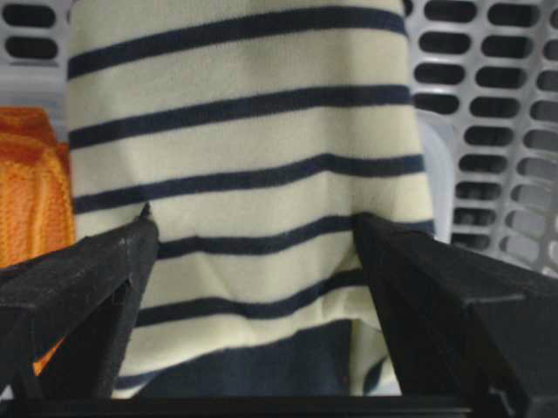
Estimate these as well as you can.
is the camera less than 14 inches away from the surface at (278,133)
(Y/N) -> Y
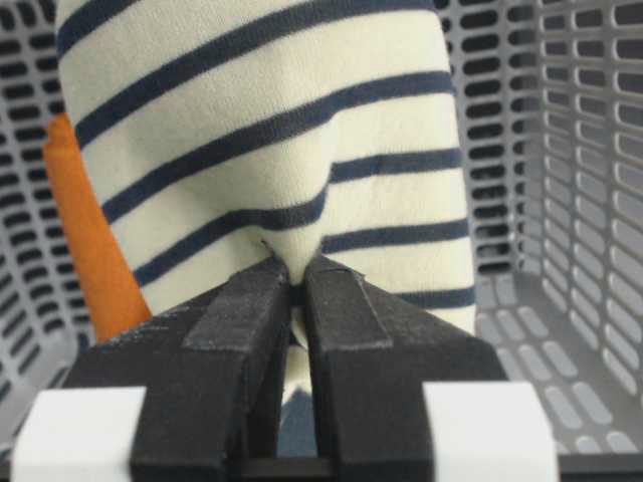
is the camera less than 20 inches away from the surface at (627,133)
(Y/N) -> Y
